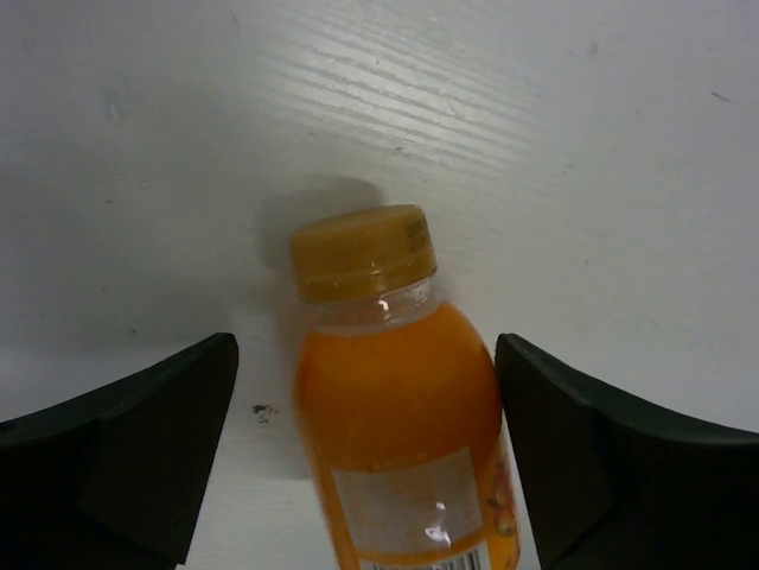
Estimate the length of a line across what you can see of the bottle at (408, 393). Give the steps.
Actual size ~ 5.7 cm
Endpoints: (295, 411), (495, 380)
Size in pixels = sqrt((495 - 295)**2 + (411 - 380)**2) = 202 px
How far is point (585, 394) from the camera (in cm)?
9.0
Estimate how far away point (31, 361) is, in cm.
13.7
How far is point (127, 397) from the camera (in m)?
0.092
